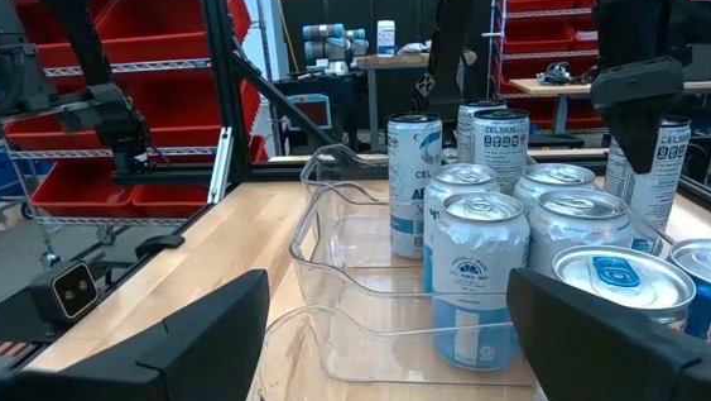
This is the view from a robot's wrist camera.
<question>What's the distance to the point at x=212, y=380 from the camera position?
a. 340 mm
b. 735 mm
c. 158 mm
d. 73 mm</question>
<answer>d. 73 mm</answer>
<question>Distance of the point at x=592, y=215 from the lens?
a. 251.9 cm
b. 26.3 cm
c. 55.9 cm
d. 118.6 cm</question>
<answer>b. 26.3 cm</answer>
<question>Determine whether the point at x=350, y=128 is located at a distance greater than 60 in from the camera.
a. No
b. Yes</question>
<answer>b. Yes</answer>
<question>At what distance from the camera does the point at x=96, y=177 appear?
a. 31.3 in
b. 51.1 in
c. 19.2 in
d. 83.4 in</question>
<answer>d. 83.4 in</answer>
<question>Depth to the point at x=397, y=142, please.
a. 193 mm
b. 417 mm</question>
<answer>b. 417 mm</answer>
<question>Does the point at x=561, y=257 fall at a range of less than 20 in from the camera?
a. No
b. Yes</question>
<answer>b. Yes</answer>
